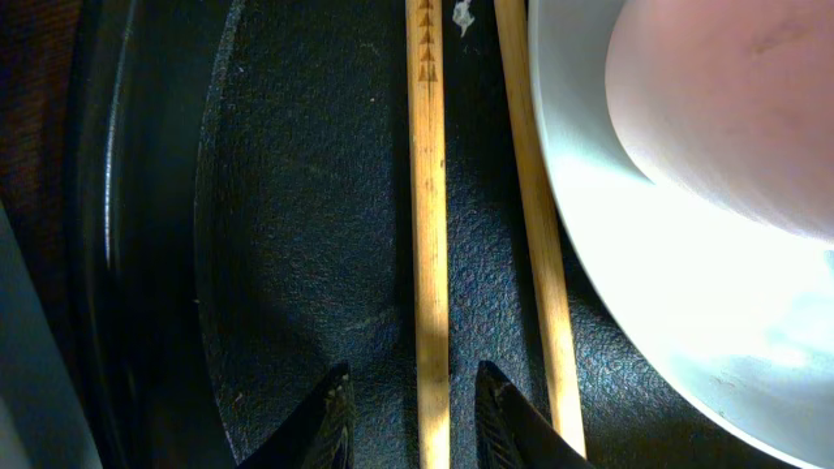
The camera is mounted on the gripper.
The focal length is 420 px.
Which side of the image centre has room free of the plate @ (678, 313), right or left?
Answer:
left
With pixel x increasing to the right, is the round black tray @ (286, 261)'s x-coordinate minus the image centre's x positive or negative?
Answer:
negative
